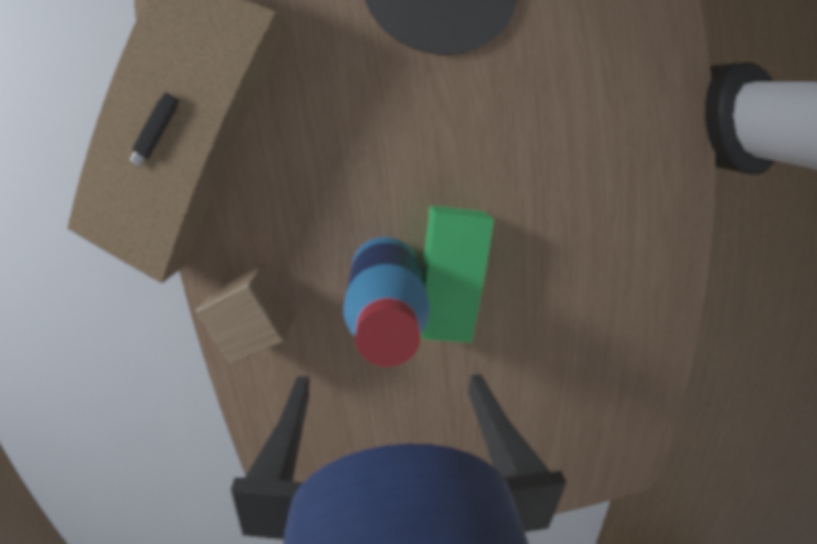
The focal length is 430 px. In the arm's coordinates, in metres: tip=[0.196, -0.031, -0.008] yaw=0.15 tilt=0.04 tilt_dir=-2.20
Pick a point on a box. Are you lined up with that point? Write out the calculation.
Box: pixel (196, 144)
Where the gripper would land: (388, 350)
Offset right in the picture: about -0.109 m
Offset up in the picture: about 0.092 m
Picture right, in the arm's axes = (cos(yaw), sin(yaw)) = (cos(0.15), sin(0.15)) = (0.989, 0.149)
Picture up, in the arm's axes = (-sin(yaw), cos(yaw)) = (-0.149, 0.989)
Move = offset right * picture right + offset up * picture up = -0.109 * (0.989, 0.149) + 0.092 * (-0.149, 0.989) = (-0.122, 0.075) m
New position = tip + move = (0.196, -0.031) + (-0.122, 0.075) = (0.074, 0.044) m
Distance to move = sqrt((-0.122)^2 + 0.075^2) = 0.143 m
Lined up (within 0.02 m)? 0.143 >= 0.02, so no
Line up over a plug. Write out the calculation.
Plug: pixel (154, 128)
Where the gripper would land: (388, 350)
Offset right in the picture: about -0.133 m
Offset up in the picture: about 0.104 m
Picture right, in the arm's axes = (cos(yaw), sin(yaw)) = (cos(0.15), sin(0.15)) = (0.989, 0.149)
Picture up, in the arm's axes = (-sin(yaw), cos(yaw)) = (-0.149, 0.989)
Move = offset right * picture right + offset up * picture up = -0.133 * (0.989, 0.149) + 0.104 * (-0.149, 0.989) = (-0.147, 0.083) m
New position = tip + move = (0.196, -0.031) + (-0.147, 0.083) = (0.049, 0.052) m
Distance to move = sqrt((-0.147)^2 + 0.083^2) = 0.169 m
Already lined up (within 0.02 m)? 0.169 >= 0.02, so no
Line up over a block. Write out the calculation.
Block: pixel (454, 272)
Where the gripper would land: (388, 350)
Offset right in the picture: about 0.041 m
Offset up in the picture: about 0.013 m
Picture right, in the arm's axes = (cos(yaw), sin(yaw)) = (cos(0.15), sin(0.15)) = (0.989, 0.149)
Picture up, in the arm's axes = (-sin(yaw), cos(yaw)) = (-0.149, 0.989)
Move = offset right * picture right + offset up * picture up = 0.041 * (0.989, 0.149) + 0.013 * (-0.149, 0.989) = (0.039, 0.019) m
New position = tip + move = (0.196, -0.031) + (0.039, 0.019) = (0.235, -0.012) m
Distance to move = sqrt(0.039^2 + 0.019^2) = 0.043 m
Already lined up (within 0.02 m)? 0.043 >= 0.02, so no
